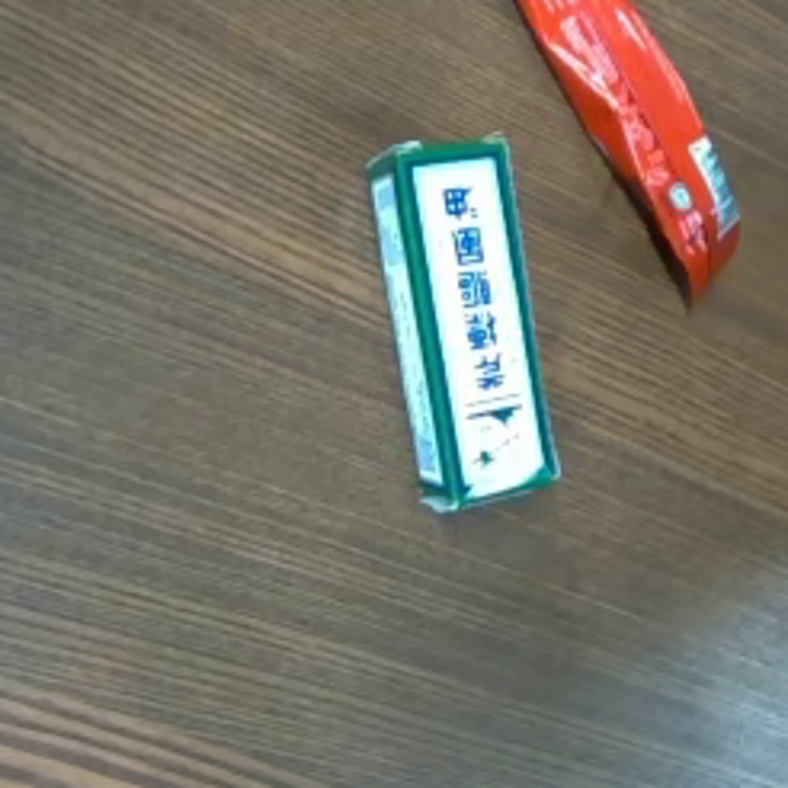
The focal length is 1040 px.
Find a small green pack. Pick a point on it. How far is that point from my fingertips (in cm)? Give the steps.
Where the fingertips would meet: pixel (426, 668), depth ≈ 9.5 cm
Small green pack: pixel (443, 190), depth ≈ 27.1 cm
Forward = object depth − fingertip depth = 27.1 − 9.5 = 17.6 cm
Right of the fingertips ≈ 0.3 cm
Down from the fingertips ≈ -6.2 cm
Distance = √(forward² + right² + down²) = √(17.6² + 0.3² + (-6.2)²) = 18.7 cm
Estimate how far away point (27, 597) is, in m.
0.261
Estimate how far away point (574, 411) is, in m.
0.313
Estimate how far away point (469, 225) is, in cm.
27.3
